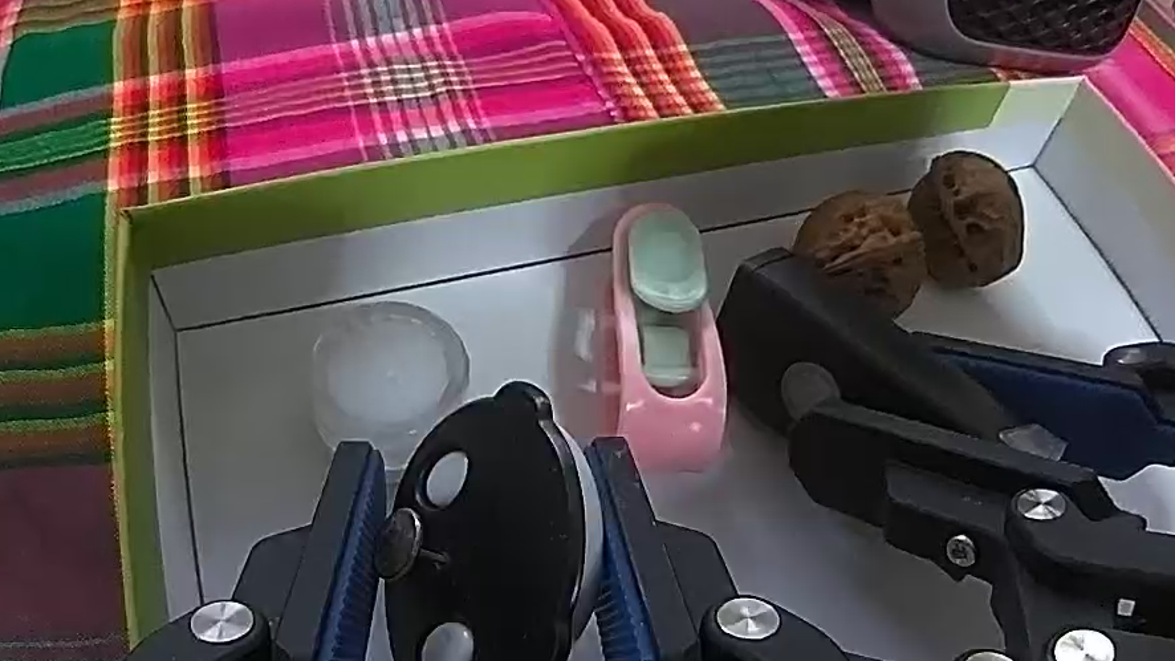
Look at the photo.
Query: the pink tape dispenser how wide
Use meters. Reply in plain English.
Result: 0.018 m, roughly.
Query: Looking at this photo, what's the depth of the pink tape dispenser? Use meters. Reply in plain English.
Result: Roughly 0.135 m.
